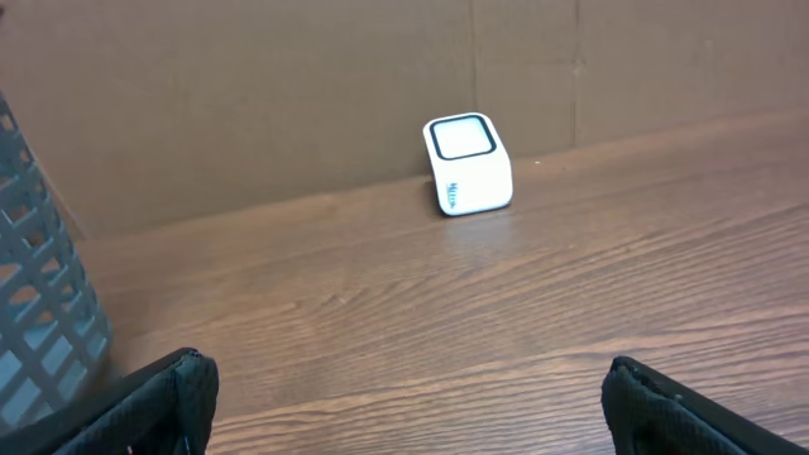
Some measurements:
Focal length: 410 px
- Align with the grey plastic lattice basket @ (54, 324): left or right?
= left
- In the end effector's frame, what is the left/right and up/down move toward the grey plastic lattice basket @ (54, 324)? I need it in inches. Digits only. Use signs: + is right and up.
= -9.1, -4.0
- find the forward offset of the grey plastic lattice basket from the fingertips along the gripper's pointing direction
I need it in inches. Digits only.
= 5.6
